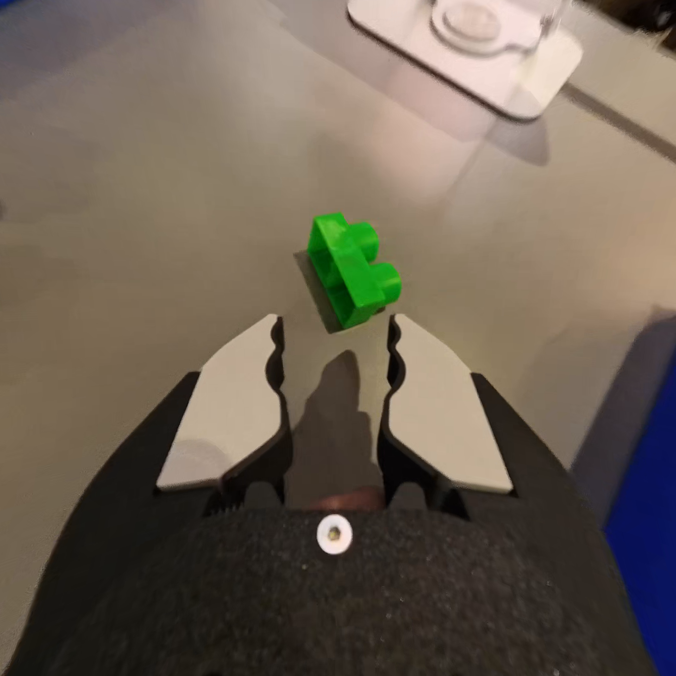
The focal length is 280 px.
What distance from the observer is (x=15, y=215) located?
0.598ft

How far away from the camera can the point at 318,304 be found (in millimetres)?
188

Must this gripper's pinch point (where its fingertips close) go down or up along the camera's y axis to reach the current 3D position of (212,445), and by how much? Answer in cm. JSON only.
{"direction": "down", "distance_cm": 3.5}

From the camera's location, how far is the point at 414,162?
238 millimetres

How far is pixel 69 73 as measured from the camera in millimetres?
224

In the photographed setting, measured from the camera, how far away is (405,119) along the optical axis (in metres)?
0.253

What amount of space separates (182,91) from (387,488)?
334mm

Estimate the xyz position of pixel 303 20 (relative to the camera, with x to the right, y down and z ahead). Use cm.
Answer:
(-3.4, -31.4, 28.0)

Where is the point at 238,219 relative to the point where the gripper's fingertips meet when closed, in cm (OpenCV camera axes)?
(-7.0, -7.4, 5.8)

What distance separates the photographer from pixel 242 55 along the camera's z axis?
0.254 metres

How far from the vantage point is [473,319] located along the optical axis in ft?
0.648

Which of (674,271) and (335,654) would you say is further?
(674,271)

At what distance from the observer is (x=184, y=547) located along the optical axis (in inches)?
1.86

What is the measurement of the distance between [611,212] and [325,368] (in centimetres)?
28.4

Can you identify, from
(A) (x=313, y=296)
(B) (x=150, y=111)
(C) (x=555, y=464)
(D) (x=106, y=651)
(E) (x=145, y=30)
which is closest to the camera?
(D) (x=106, y=651)

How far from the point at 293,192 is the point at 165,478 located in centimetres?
20.7

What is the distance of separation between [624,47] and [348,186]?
0.410 m

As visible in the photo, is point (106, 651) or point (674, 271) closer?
point (106, 651)

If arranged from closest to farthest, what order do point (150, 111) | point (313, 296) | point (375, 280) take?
point (375, 280), point (313, 296), point (150, 111)

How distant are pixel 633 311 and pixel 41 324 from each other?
39.8 centimetres

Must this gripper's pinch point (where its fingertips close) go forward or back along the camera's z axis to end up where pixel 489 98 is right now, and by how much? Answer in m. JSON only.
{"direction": "forward", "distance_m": 0.126}

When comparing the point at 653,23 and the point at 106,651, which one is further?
the point at 653,23

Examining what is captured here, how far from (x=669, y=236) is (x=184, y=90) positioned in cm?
42.7

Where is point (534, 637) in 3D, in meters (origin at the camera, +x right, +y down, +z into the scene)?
(0.027, 0.041, 0.039)

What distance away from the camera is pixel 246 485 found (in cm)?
6.6

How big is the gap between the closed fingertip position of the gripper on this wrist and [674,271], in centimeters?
29.3

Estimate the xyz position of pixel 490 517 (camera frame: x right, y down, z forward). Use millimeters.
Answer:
(30, 35, 55)
